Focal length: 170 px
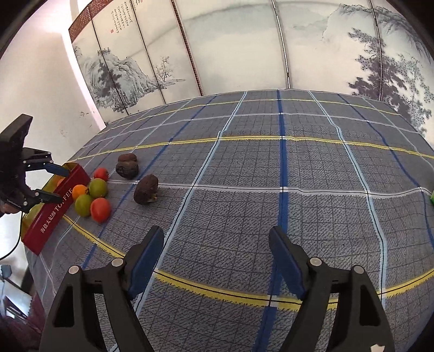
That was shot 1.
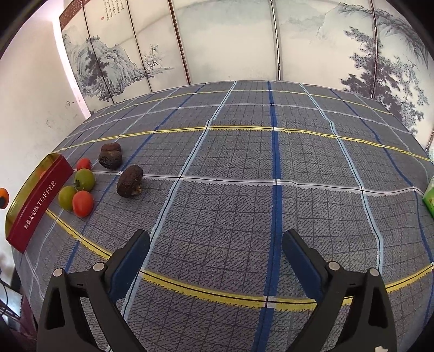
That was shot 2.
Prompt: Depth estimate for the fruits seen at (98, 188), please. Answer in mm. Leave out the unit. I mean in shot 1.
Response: 219

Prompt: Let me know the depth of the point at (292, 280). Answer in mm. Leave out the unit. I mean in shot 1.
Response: 67

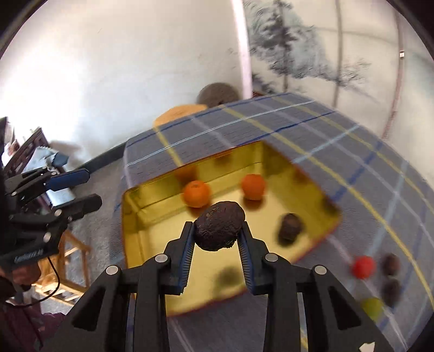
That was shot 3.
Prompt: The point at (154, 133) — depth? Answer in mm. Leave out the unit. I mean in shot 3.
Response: 431

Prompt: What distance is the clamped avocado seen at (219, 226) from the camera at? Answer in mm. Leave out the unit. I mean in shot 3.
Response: 104

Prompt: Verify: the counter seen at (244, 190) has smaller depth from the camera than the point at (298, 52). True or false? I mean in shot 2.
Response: True.

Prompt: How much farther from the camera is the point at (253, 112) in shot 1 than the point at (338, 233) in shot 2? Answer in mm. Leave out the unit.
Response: 224

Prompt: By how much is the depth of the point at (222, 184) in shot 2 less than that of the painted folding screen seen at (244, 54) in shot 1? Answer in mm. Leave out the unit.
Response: 470

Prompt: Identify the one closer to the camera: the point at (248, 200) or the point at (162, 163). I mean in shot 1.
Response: point at (248, 200)

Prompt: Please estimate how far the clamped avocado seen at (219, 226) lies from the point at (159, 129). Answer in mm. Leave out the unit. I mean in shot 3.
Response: 423

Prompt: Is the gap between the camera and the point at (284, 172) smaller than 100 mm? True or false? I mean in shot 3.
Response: False.

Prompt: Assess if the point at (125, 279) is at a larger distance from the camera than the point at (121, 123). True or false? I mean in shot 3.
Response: False.

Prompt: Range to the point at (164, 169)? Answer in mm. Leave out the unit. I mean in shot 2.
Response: 204

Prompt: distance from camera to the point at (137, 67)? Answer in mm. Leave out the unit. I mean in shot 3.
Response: 1099

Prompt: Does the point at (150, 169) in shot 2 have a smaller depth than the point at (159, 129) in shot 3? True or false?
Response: True.

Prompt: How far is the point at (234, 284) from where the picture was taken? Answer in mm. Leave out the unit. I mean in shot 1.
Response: 111

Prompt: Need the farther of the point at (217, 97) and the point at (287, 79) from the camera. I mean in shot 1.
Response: point at (287, 79)

